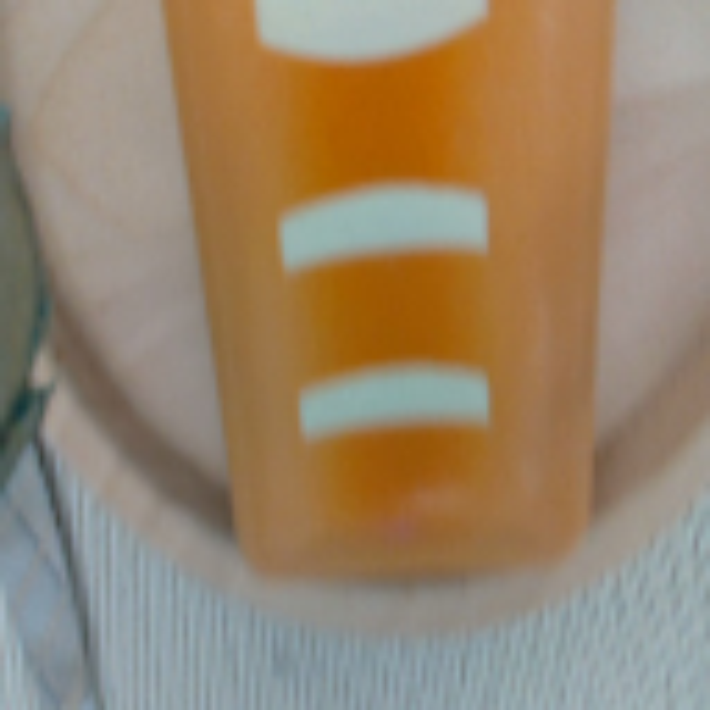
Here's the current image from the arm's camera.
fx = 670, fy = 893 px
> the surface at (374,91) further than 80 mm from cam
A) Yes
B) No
B
